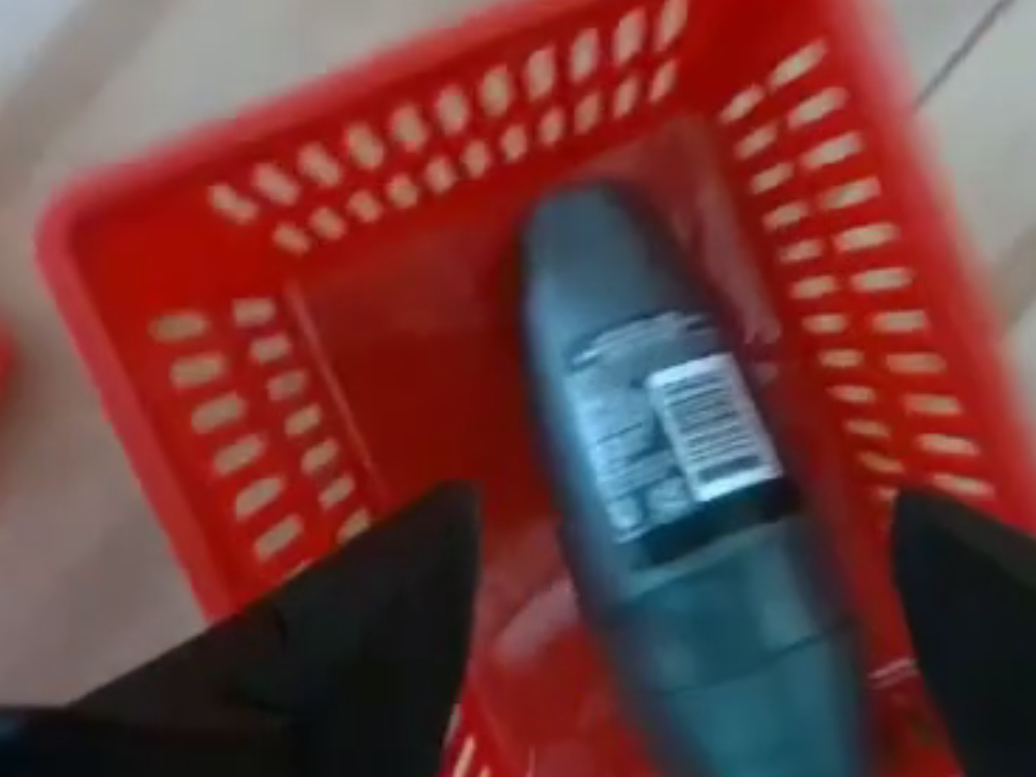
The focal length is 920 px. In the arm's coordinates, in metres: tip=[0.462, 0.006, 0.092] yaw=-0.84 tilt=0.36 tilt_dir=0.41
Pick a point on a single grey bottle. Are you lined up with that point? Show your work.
Single grey bottle: pixel (665, 496)
Going straight down, the gripper lands at: (629, 470)
Error right in the image ~ 0.006 m
Error up in the image ~ -0.004 m
Image right, in the arm's axes = (cos(yaw), sin(yaw)) = (cos(-0.84), sin(-0.84)) = (0.667, -0.745)
Image up, in the arm's axes = (-sin(yaw), cos(yaw)) = (0.745, 0.667)
Move = error right * image right + error up * image up = 0.006 * (0.667, -0.745) + (-0.004) * (0.745, 0.667) = (0.001, -0.007) m
Target = tip + move = (0.462, 0.006) + (0.001, -0.007) = (0.463, -0.001) m
Distance to move = sqrt(0.001**2 + (-0.007)**2) = 0.007 m
Lined up (within 0.02 m)? 0.007 < 0.02, so yes
